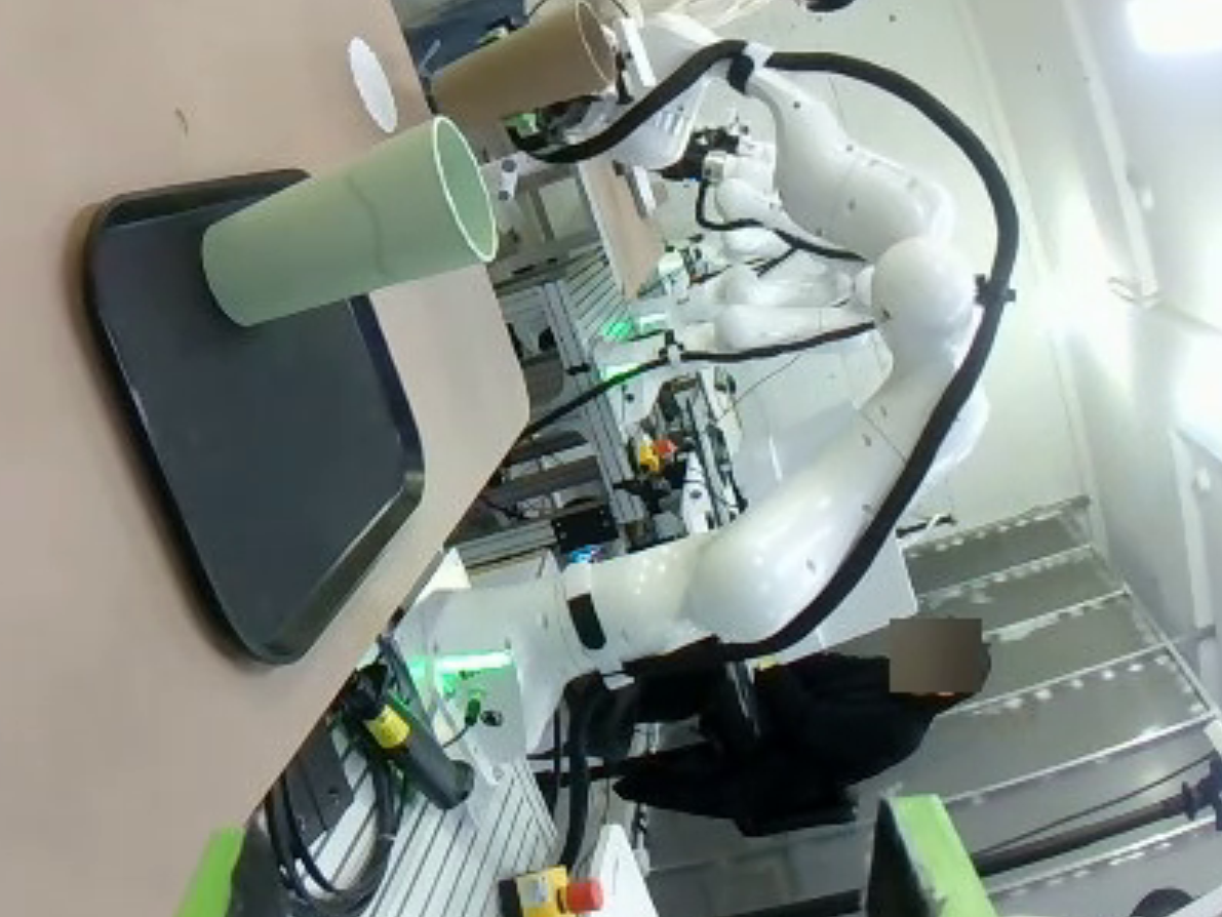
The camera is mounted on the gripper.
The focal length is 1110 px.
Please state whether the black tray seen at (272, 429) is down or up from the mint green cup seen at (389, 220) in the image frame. Down
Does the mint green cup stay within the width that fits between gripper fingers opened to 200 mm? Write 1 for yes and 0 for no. 1
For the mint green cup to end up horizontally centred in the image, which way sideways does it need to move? Right
